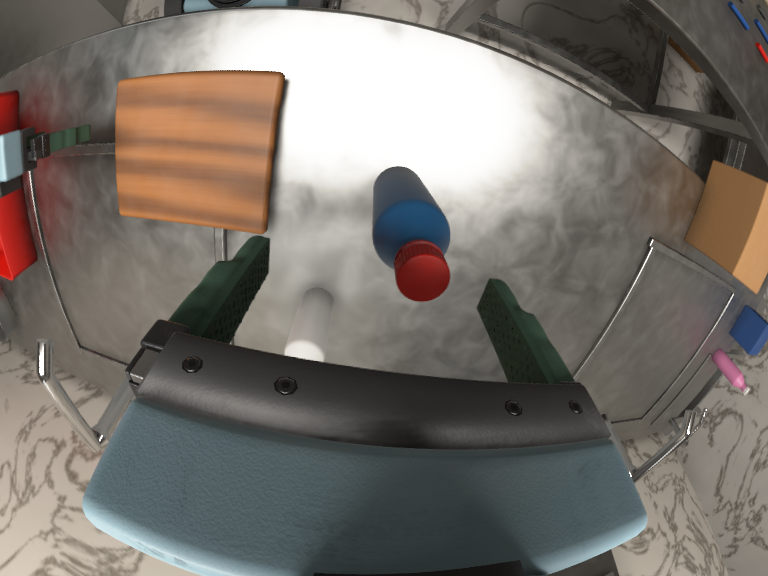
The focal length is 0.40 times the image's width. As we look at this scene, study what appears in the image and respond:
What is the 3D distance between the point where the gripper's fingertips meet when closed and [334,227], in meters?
0.26

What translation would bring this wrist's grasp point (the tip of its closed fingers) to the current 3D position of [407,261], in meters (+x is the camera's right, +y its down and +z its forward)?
(0.015, -0.008, 0.018)

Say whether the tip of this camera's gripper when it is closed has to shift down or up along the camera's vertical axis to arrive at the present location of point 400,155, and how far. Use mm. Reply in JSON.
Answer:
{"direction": "up", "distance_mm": 150}

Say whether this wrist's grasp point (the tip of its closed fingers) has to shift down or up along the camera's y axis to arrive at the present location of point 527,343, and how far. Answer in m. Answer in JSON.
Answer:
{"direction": "down", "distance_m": 0.028}

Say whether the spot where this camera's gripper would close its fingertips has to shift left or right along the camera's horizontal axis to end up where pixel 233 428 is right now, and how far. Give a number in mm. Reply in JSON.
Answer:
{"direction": "left", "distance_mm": 24}

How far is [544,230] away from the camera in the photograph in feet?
1.30

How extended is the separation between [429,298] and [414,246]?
3.2 centimetres

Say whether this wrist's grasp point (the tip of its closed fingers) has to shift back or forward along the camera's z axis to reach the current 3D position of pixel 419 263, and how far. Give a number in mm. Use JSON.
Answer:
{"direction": "forward", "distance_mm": 19}

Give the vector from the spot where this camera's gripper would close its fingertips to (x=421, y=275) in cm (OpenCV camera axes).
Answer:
(2.3, 0.0, 2.3)

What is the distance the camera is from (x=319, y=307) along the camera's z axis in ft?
1.30

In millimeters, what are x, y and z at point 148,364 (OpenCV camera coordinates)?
(-59, 19, 61)

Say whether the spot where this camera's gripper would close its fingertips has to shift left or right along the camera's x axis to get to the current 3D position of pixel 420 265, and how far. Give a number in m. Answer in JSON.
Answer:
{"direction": "right", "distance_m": 0.022}

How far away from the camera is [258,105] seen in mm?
279

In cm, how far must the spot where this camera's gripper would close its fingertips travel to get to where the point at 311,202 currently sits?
25.6

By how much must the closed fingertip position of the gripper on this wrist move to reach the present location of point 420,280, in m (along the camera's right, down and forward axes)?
(0.023, 0.002, 0.024)

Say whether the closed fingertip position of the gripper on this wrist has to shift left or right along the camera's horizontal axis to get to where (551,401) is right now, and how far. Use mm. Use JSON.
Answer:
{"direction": "right", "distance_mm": 44}

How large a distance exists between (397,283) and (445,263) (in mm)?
30

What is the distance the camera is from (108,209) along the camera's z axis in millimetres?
348

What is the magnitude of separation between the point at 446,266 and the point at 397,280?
0.03 m

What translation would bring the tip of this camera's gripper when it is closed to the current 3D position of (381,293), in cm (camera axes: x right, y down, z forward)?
(-0.2, 1.5, 29.1)
